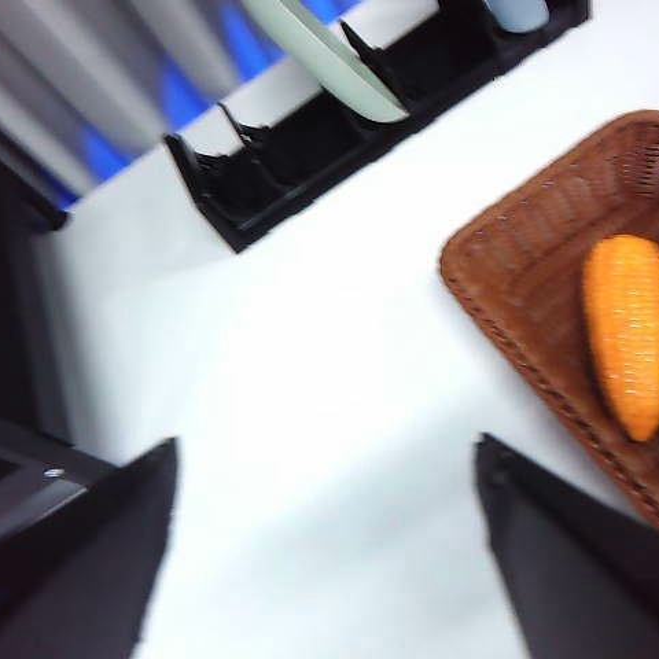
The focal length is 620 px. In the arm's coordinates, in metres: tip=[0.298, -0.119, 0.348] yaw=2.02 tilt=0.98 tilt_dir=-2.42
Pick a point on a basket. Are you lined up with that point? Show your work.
Basket: pixel (651, 177)
Going straight down, the gripper lands at: (525, 635)
Gap right in the picture ~ 0.149 m
Gap up in the picture ~ 0.297 m
Picture right, in the arm's axes = (cos(yaw), sin(yaw)) = (cos(2.02), sin(2.02)) = (-0.434, 0.901)
Picture up, in the arm's axes = (-sin(yaw), cos(yaw)) = (-0.901, -0.434)
Move = gap right * picture right + gap up * picture up = 0.149 * (-0.434, 0.901) + 0.297 * (-0.901, -0.434) = (-0.332, 0.005) m
Target = tip + move = (0.298, -0.119) + (-0.332, 0.005) = (-0.034, -0.114) m
Distance to move = sqrt((-0.332)**2 + 0.005**2) = 0.332 m
Lined up (within 0.02 m)? 0.332 >= 0.02, so no
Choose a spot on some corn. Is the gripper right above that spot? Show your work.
Corn: pixel (626, 294)
Going straight down, the gripper lands at: (525, 635)
Gap right in the picture ~ 0.103 m
Gap up in the picture ~ 0.181 m
Picture right, in the arm's axes = (cos(yaw), sin(yaw)) = (cos(2.02), sin(2.02)) = (-0.434, 0.901)
Picture up, in the arm's axes = (-sin(yaw), cos(yaw)) = (-0.901, -0.434)
Move = gap right * picture right + gap up * picture up = 0.103 * (-0.434, 0.901) + 0.181 * (-0.901, -0.434) = (-0.208, 0.014) m
Target = tip + move = (0.298, -0.119) + (-0.208, 0.014) = (0.090, -0.105) m
Distance to move = sqrt((-0.208)**2 + 0.014**2) = 0.208 m
Lined up (within 0.02 m)? 0.208 >= 0.02, so no
